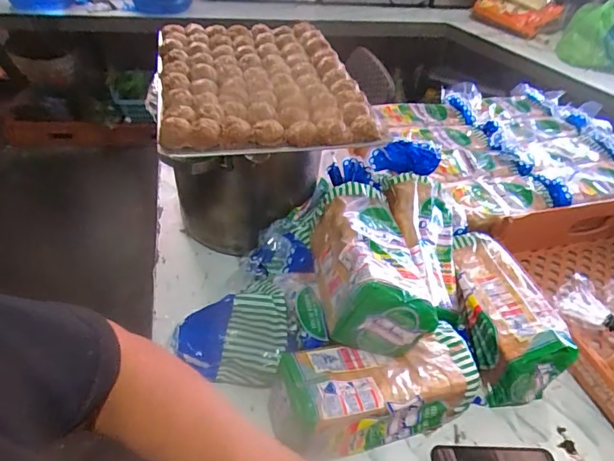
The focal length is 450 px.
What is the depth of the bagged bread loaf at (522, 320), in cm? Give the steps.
Edges: (476, 232), (521, 405)
Actual size ≈ 29.3 cm
Size in the image = √((521 − 476)² + (405 − 232)²) = 179 px
Distance from the camera = focal length × actual size / size in the image = 450 × 29.3 / 179 = 73.7 cm
